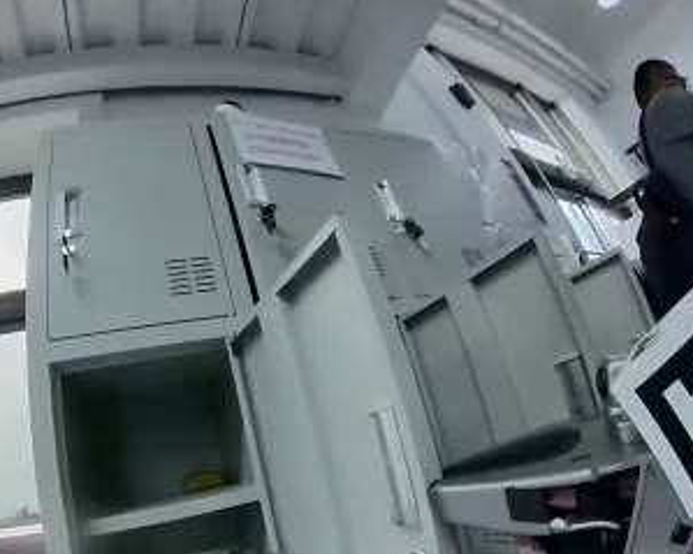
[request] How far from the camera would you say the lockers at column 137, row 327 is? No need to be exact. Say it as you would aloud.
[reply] sixteen inches
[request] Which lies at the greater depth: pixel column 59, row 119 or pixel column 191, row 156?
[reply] pixel column 59, row 119
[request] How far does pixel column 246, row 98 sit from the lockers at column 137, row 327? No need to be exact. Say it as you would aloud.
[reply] sixty-one inches
